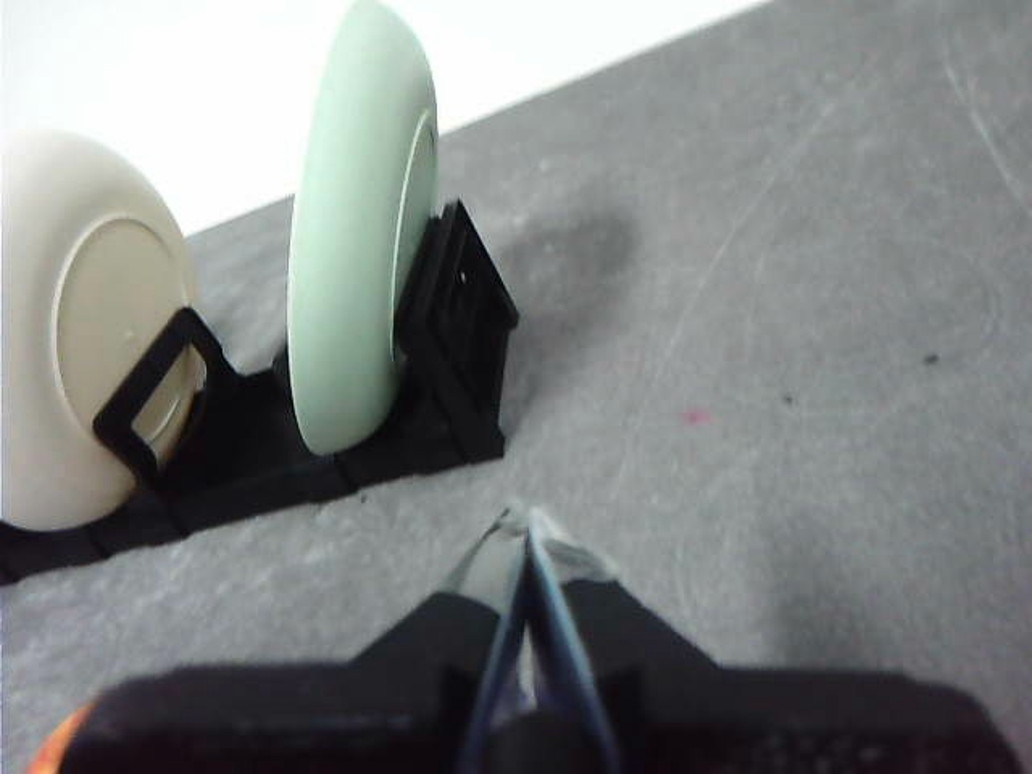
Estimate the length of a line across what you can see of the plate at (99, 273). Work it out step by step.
True size ≈ 18.1 cm
Edge pixels: (98, 145), (98, 516)
Apparent size = 516 − 145 = 371 px
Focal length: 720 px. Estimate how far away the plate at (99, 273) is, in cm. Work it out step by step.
Depth = focal length × true size ÷ apparent size = 720 × 18.1 ÷ 371 = 35.1 cm
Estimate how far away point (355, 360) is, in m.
0.269
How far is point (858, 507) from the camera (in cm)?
24.3
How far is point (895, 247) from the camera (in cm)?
33.5
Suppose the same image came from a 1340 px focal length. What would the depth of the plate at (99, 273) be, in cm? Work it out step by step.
Depth = focal length × true size ÷ apparent size = 1340 × 18.1 ÷ 371 = 65.4 cm
